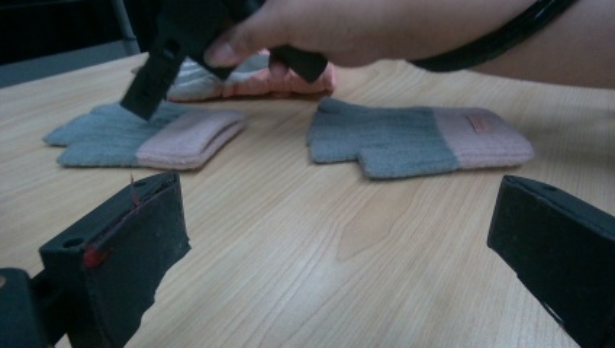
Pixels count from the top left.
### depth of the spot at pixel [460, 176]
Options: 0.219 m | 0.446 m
0.219 m

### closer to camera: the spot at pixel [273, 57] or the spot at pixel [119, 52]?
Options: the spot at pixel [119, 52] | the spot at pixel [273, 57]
the spot at pixel [273, 57]

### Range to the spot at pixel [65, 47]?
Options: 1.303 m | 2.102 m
1.303 m

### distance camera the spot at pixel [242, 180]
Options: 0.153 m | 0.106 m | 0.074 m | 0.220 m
0.220 m

